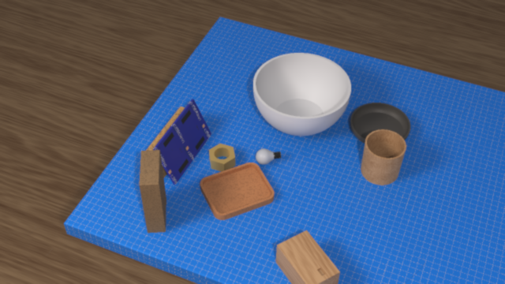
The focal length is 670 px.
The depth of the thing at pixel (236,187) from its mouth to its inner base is 0.8 centimeters.
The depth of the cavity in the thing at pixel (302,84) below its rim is 7.2 centimeters.
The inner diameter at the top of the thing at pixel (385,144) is 5.6 centimeters.
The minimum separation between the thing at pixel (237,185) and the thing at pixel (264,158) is 0.6 centimeters.
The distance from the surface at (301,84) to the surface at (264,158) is 18.3 centimeters.
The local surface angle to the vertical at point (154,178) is 89 degrees.
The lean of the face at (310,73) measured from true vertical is 21 degrees.
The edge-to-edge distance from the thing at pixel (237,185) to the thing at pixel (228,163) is 0.6 centimeters.
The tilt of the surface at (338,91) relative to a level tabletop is 67 degrees.
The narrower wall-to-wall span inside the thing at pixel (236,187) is 7.1 centimeters.
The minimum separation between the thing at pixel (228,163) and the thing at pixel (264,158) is 3.3 centimeters.
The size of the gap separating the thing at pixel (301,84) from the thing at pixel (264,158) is 3.4 centimeters.
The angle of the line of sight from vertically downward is 43 degrees.
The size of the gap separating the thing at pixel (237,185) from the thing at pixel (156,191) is 5.4 centimeters.
